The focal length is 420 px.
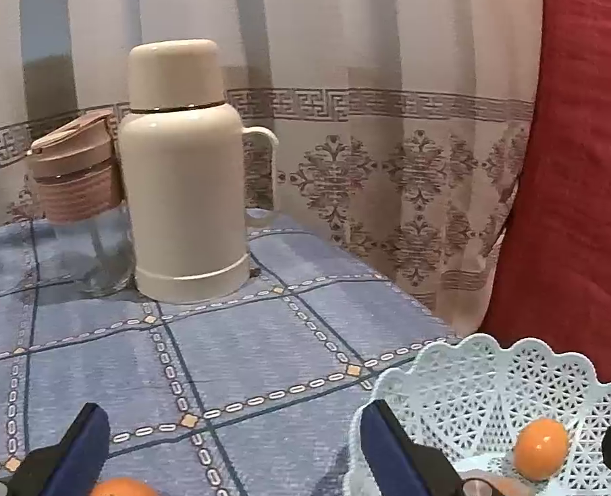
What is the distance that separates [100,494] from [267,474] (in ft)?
0.321

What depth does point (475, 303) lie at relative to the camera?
100.6 cm

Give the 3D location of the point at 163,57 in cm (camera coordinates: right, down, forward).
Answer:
(-11.3, -16.6, 31.3)

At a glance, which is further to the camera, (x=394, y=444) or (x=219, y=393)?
(x=219, y=393)

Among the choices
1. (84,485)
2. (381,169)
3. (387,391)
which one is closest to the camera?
(84,485)

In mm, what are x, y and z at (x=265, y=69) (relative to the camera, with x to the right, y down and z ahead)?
(-52, -277, 599)

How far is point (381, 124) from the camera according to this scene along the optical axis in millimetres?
733

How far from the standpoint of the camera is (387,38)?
660mm

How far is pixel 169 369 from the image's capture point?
0.949 feet

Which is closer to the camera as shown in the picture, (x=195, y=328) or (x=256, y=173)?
(x=195, y=328)

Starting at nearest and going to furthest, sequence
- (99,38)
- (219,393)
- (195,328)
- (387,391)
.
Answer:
(387,391) → (219,393) → (195,328) → (99,38)

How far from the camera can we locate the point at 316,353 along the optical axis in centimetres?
32.2

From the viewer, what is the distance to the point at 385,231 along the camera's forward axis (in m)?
0.814

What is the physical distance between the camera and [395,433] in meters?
0.098

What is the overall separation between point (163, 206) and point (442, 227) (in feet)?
1.989

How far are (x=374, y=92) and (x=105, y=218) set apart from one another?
53.1 cm

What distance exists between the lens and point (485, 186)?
0.882 meters

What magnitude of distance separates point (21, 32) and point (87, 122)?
0.273m

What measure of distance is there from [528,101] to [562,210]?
28.5 cm

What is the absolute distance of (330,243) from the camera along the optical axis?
1.760 feet

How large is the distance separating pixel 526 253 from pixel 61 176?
40.83 inches

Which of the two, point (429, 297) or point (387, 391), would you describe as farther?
point (429, 297)

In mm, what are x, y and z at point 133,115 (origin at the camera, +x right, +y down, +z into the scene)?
(-149, -124, 338)
